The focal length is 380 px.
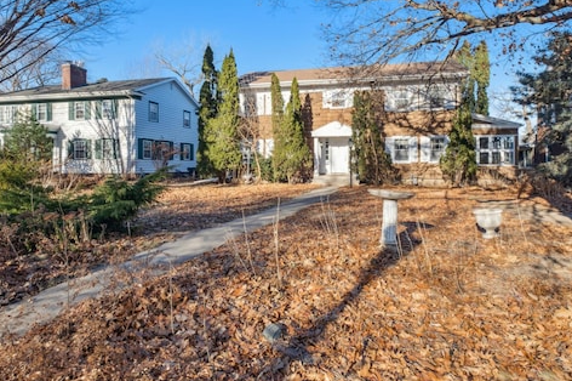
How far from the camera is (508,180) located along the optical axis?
1599cm

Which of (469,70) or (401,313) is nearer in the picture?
(401,313)

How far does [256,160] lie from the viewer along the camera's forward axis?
60.6ft

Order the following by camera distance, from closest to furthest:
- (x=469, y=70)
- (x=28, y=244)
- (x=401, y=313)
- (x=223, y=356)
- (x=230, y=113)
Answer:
1. (x=223, y=356)
2. (x=401, y=313)
3. (x=28, y=244)
4. (x=469, y=70)
5. (x=230, y=113)

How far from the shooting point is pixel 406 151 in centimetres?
1795

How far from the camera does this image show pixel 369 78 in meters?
8.15

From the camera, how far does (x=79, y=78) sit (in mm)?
24574

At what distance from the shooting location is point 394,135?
18.1 meters

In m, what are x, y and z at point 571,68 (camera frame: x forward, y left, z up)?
(13.18, -10.79, 4.60)

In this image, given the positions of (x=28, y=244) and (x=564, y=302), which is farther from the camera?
(x=28, y=244)

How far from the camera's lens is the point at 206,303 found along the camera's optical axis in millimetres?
3775

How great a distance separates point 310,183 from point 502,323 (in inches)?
581

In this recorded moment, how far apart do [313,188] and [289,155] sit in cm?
292

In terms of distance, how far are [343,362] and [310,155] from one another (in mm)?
16288

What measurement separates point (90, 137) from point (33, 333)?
21.8 m

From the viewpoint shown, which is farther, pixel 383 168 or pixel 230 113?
pixel 230 113

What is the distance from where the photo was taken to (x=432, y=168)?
17.4 meters

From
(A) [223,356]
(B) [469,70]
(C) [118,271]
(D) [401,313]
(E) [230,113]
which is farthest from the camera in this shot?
(E) [230,113]

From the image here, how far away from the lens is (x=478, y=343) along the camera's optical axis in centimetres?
301

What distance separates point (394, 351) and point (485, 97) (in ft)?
76.8

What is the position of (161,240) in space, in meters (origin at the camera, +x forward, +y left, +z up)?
(6.55, 2.02, -0.81)

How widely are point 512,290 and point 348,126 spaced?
1462 cm

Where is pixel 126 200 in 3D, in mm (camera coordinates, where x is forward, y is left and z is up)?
(6358, 2521, -145)
